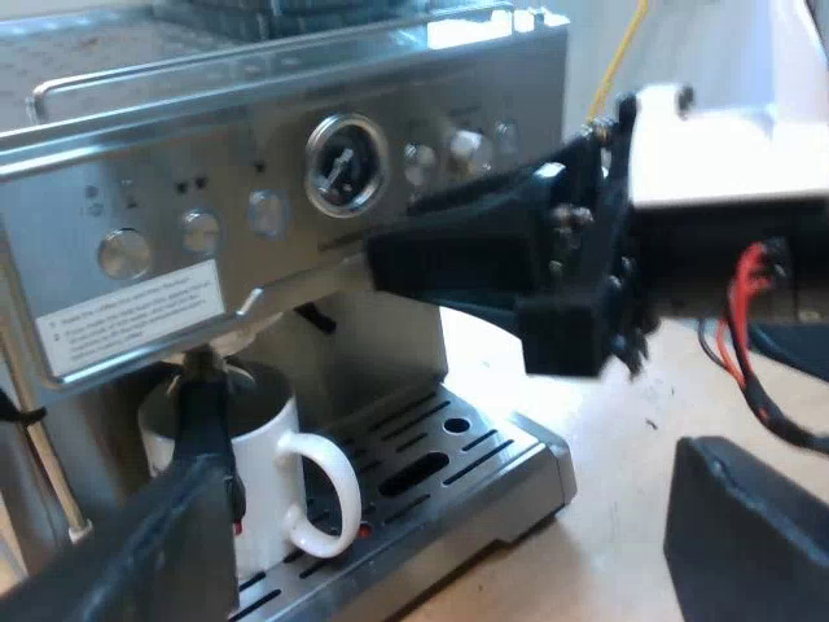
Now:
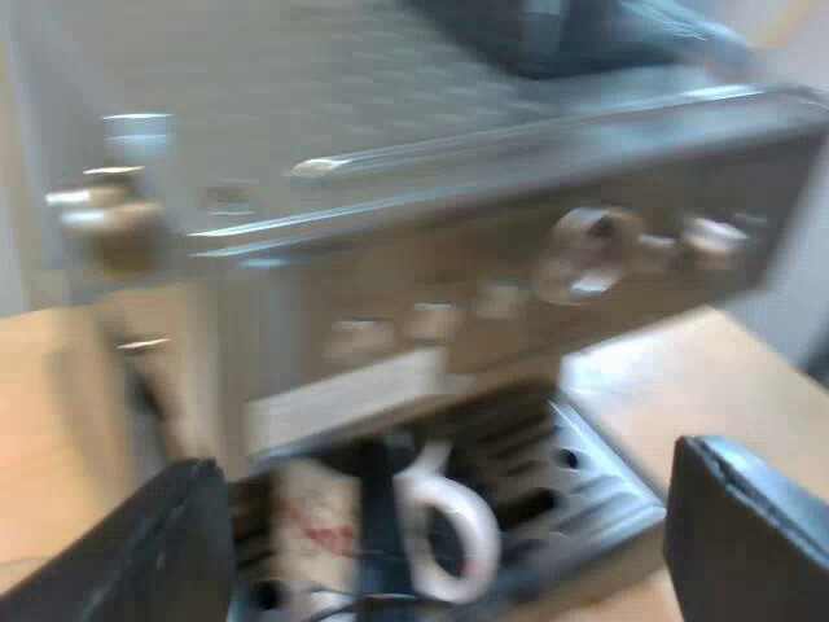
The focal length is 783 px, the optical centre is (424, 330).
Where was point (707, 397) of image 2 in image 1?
hidden
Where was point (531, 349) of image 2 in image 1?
[324, 264]
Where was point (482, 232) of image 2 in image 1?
[220, 141]
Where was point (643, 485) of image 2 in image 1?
[533, 431]
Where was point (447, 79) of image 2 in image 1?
[195, 52]
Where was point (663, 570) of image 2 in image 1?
[574, 511]
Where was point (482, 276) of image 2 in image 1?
[237, 186]
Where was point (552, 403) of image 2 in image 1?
[440, 383]
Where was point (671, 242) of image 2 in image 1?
[431, 152]
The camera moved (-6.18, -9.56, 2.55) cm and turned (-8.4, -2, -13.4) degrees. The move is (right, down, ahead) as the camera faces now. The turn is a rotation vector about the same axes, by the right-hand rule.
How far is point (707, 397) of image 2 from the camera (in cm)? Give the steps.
Same point in image 1: hidden, so can't triangulate
Depth ~ 69.7 cm
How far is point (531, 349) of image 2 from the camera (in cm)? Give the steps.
Same point in image 1: (324, 264)
Lens distortion: small
With the camera's turn undone = (324, 264) rotated by (8.4, 2, 13.4) degrees = (381, 129)
Shift in y = 129 - 349 = -220 px
Pixels from centre = 129 - 330 = -201 px
Depth = (focal length * move down - pixels from centre * move ahead) / shift = (783 * (-9.56) - (-201) * 2.55) / (-220) = (-7485.48 - (-512.55)) / (-220) = -6972.93 / (-220) = 31.7 cm
